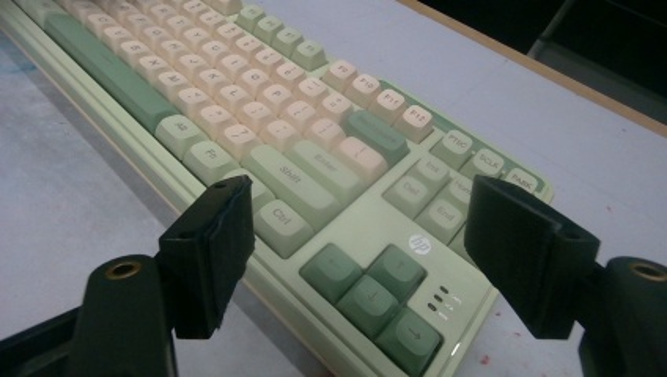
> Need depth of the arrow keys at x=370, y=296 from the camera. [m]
About 0.126 m
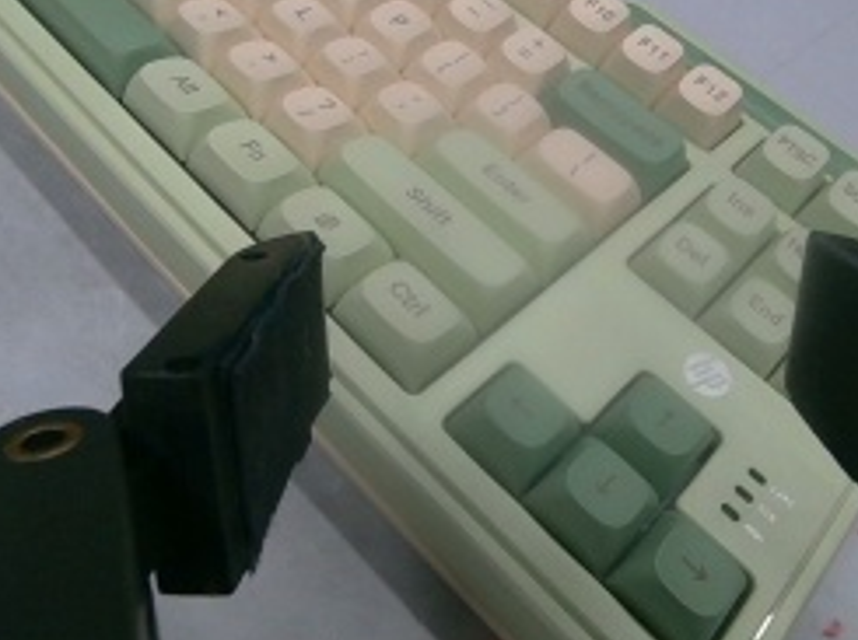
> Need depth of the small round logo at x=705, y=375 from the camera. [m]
About 0.154 m
